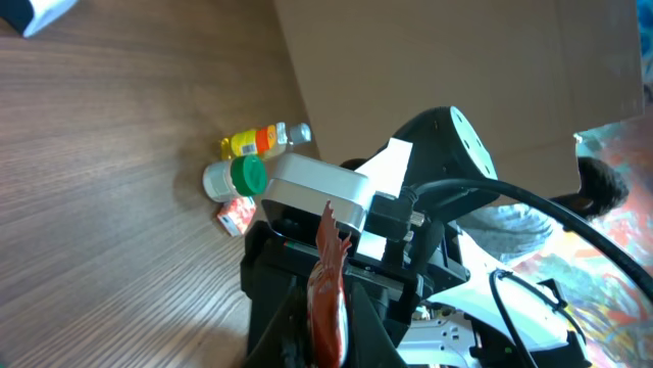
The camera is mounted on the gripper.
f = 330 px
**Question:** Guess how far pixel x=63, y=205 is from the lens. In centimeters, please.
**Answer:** about 33.6 centimeters

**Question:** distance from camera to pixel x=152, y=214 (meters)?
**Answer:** about 0.432 meters

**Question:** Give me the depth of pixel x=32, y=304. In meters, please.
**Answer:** about 0.298 meters

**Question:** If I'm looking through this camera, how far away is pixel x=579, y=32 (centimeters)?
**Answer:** about 74.5 centimeters

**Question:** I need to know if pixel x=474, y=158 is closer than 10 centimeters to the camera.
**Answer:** no

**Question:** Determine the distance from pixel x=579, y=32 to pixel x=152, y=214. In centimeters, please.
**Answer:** about 94.4 centimeters

